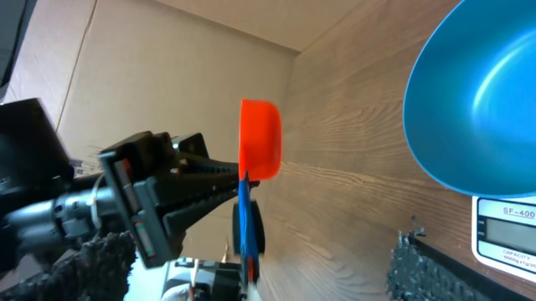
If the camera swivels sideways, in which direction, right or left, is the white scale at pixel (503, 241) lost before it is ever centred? left
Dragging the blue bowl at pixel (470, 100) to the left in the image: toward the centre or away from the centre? toward the centre
